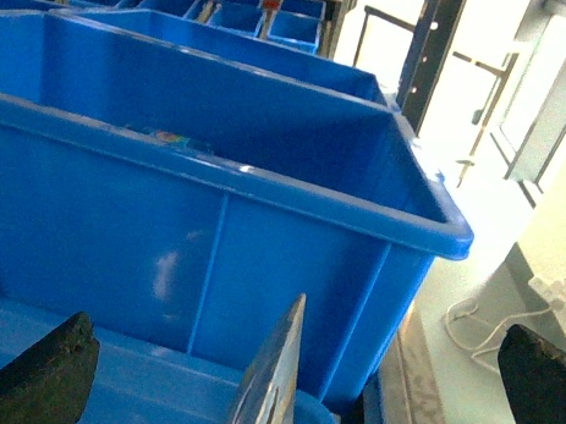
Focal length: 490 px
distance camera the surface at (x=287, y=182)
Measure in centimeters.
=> 27.2 cm
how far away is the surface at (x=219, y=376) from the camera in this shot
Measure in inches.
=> 12.8 in
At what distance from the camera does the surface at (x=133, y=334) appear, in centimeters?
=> 33.1 cm
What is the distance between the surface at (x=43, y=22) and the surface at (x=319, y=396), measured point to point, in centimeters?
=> 54.6 cm
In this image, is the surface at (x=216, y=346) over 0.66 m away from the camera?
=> no
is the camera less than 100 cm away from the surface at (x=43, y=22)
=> yes
